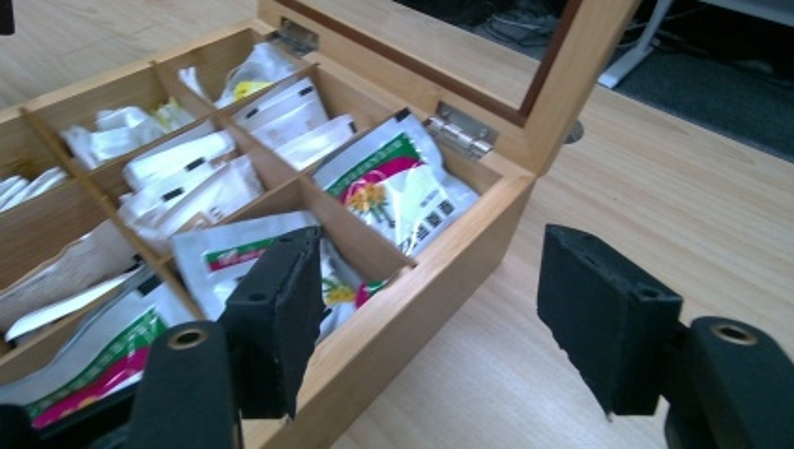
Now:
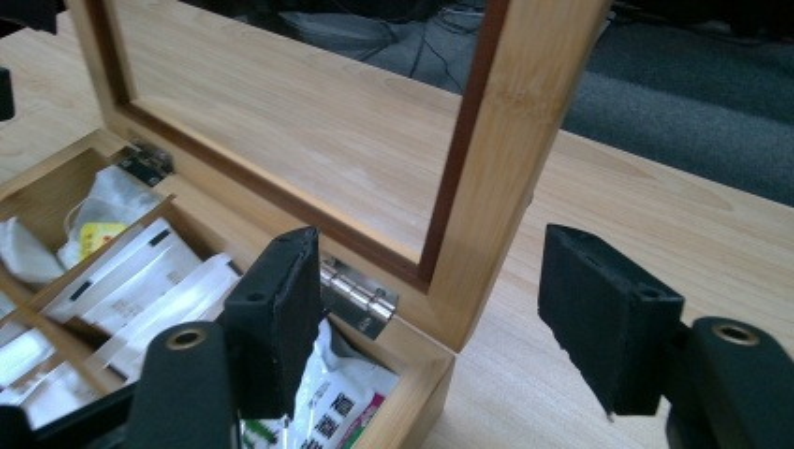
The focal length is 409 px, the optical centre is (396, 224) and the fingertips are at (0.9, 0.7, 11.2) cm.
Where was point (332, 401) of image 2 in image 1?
[439, 203]
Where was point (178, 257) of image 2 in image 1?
[315, 110]
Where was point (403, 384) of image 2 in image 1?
[496, 189]
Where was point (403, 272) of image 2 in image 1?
[507, 112]
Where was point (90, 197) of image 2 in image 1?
[248, 62]
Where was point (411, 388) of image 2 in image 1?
[501, 190]
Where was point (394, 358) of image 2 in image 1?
[490, 173]
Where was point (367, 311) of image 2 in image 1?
[470, 147]
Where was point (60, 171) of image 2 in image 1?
[227, 40]
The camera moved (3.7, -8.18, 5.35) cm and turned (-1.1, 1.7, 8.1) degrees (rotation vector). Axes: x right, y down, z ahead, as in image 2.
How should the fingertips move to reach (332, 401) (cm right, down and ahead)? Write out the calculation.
Same point in image 1: (439, 203)
Lens distortion: small
Corrected for the turn = (439, 203) rotated by (1.1, -1.7, -8.1) degrees = (423, 190)
Shift in y = 190 - 401 = -211 px
Pixels from centre = 190 - 224 = -34 px
Depth = (focal length * move down - pixels from centre * move ahead) / shift = (409 * (-8.18) - (-34) * 5.35) / (-211) = (-3345.62 - (-181.9)) / (-211) = -3163.72 / (-211) = 15.0 cm
Right of the camera = (x - centre x) * depth / focal length = (332 - 396) * 15.0 / 409 = -2.3 cm
Down from the camera = (y - centre y) * depth / focal length = (401 - 224) * 15.0 / 409 = 6.5 cm
From the fingertips = (right, down, depth) - fingertips = (-2.3, 6.5, 15.0) - (0.9, 0.7, 11.2) = (-3.2, 5.8, 3.8) cm
Would the fingertips close on that exact spot? no
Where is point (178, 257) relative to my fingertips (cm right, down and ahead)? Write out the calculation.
Same point in image 1: (315, 110)
Lens distortion: small
Corrected for the turn = (315, 110) rotated by (1.1, -1.7, -8.1) degrees = (286, 114)
Shift in y = 114 - 257 = -143 px
Pixels from centre = 114 - 224 = -110 px
Depth = (focal length * move down - pixels from centre * move ahead) / shift = (409 * (-8.18) - (-110) * 5.35) / (-143) = (-3345.62 - (-588.5)) / (-143) = -2757.12 / (-143) = 19.3 cm
Right of the camera = (x - centre x) * depth / focal length = (178 - 396) * 19.3 / 409 = -10.3 cm
Down from the camera = (y - centre y) * depth / focal length = (257 - 224) * 19.3 / 409 = 1.6 cm
From the fingertips = (right, down, depth) - fingertips = (-10.3, 1.6, 19.3) - (0.9, 0.7, 11.2) = (-11.2, 0.9, 8.1) cm
Would the fingertips close on that exact spot? no
